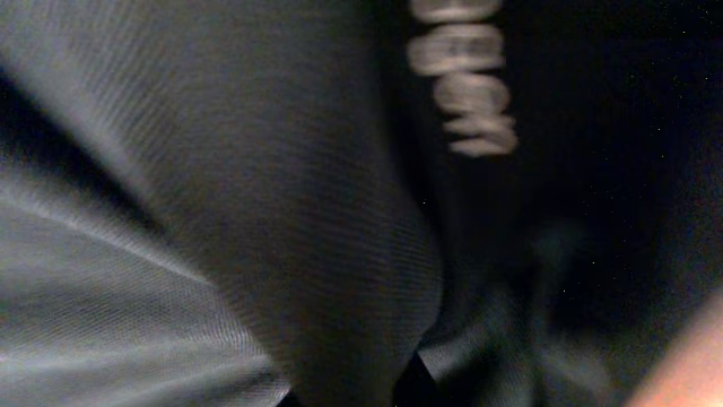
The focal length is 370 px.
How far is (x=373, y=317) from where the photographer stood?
8.5 centimetres
